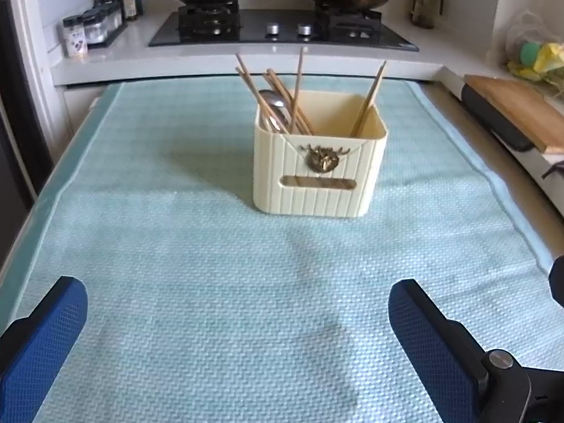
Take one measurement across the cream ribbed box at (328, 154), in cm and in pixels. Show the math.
Real size ≈ 15.6 cm
Opposite edges: (254, 150), (382, 157)
Size in pixels = √((382 - 254)² + (157 - 150)²) = 128 px
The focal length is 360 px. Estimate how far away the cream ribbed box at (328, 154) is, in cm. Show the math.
Depth = focal length · real size / size in pixels = 360 · 15.6 / 128 = 43.9 cm
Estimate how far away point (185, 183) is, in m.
0.535
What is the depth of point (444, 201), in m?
0.491
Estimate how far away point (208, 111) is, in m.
0.712
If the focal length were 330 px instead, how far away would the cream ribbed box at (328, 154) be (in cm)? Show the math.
Depth = focal length · real size / size in pixels = 330 · 15.6 / 128 = 40.2 cm
